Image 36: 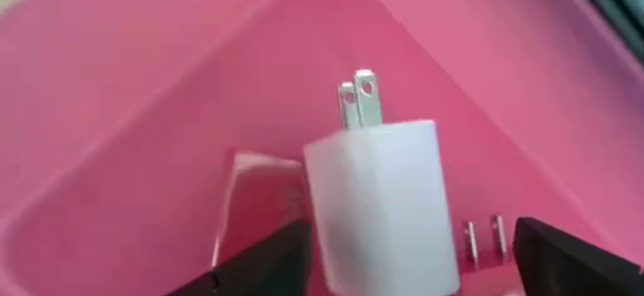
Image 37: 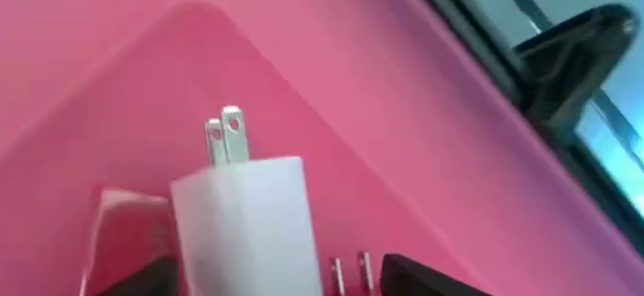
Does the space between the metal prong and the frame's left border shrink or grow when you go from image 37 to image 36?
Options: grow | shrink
grow

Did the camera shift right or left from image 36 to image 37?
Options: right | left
right

